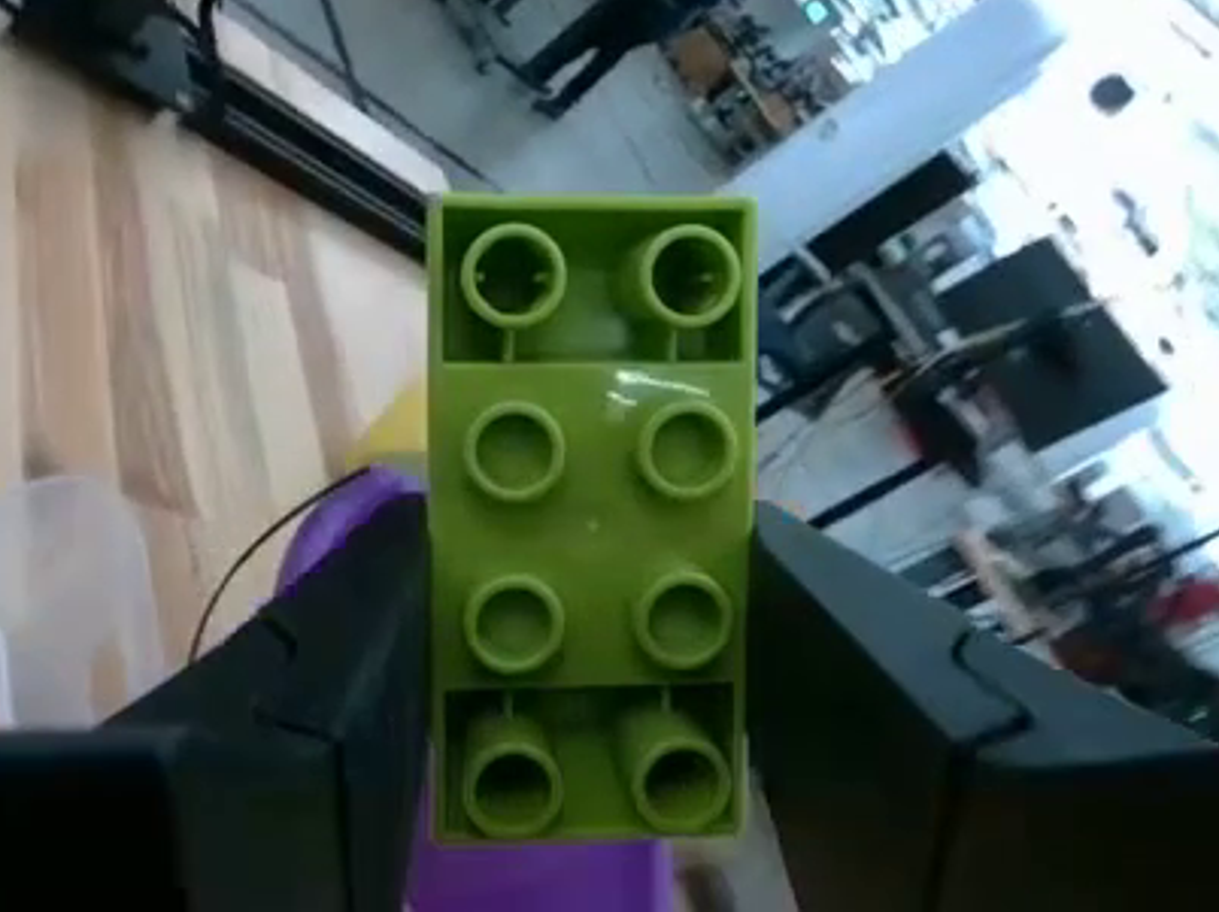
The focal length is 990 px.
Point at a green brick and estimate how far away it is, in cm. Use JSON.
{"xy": [589, 289], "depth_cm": 9.7}
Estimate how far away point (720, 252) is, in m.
0.092
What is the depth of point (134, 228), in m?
0.521
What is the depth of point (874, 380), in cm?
364.7
